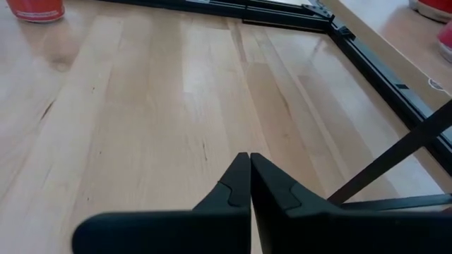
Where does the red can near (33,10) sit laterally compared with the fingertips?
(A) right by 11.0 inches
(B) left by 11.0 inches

B

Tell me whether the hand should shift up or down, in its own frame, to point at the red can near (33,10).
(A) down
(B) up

B

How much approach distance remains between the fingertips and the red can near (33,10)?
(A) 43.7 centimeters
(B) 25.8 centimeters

B

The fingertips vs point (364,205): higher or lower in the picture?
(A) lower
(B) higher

B

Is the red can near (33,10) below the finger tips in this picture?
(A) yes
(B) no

B

